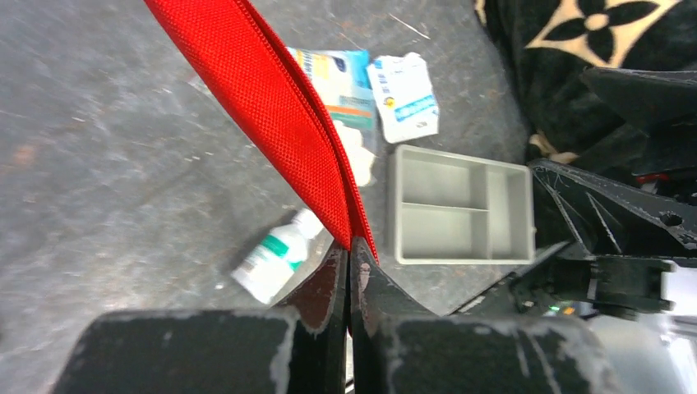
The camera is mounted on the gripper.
does the spot at pixel <409, 89> sit closer to the lens than the spot at pixel <101, 17> does
no
Do you think the spot at pixel <500, 240> or the spot at pixel <42, 140> is closer to the camera? Tell me briefly.
Closer: the spot at pixel <42, 140>
Distance, the spot at pixel <409, 89> to the spot at pixel <143, 300> in centimetres? Tell me briefly.
Just about 38.3 centimeters.
What distance is the spot at pixel <143, 300> from the camera at in centimetres? Tell me briefly.
32.6 centimeters or so.
Which one is farther, camera-wise: the spot at pixel <647, 281> or the spot at pixel <172, 297>? Answer in a sentence.
That's the spot at pixel <647, 281>.
Report the point-to-point distance between the spot at pixel <500, 240> and the spot at pixel <172, 297>. Use centimetres. Tell me briefly.
About 43.8 centimeters apart.
Please give distance of the spot at pixel <647, 281> from the spot at pixel <101, 17>. Use centimetres. Answer in a sentence.
That's roughly 67.3 centimeters.
